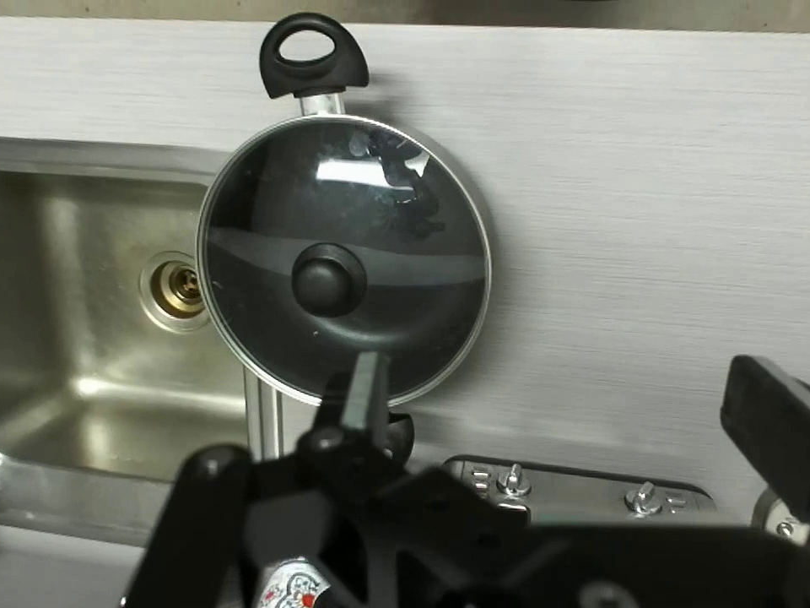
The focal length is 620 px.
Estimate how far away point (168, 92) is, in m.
0.580
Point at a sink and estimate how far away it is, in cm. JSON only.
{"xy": [73, 499], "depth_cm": 76.3}
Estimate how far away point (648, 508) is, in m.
0.598
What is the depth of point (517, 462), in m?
0.649
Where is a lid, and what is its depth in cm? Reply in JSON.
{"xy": [348, 261], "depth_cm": 46.0}
